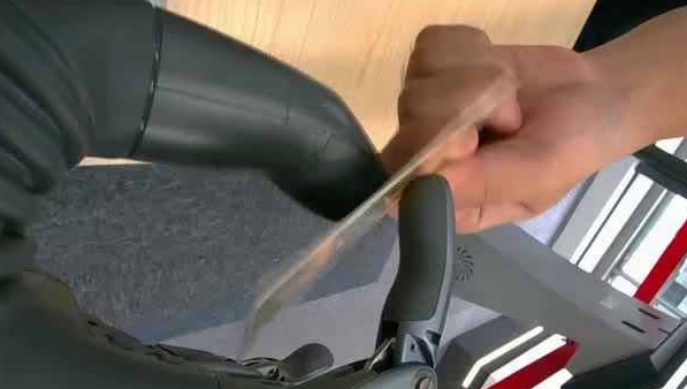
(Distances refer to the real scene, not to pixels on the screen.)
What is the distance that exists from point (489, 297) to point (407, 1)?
87.7cm

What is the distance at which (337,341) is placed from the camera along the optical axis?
6.775ft

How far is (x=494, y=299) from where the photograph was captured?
107.4 centimetres

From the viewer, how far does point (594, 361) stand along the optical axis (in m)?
0.92

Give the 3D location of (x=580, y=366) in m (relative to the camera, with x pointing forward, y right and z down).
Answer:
(0.941, 0.477, 0.346)

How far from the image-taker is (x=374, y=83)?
1.178 feet

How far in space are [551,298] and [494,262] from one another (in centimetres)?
14.6

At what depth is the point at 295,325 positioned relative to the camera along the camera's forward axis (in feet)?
5.98

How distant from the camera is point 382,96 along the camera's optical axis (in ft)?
1.22

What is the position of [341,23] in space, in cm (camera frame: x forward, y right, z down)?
(31.4, -0.1, -10.5)

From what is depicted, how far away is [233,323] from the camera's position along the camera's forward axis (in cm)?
162.8

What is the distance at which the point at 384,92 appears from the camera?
1.214 ft

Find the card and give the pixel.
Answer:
[356, 228]
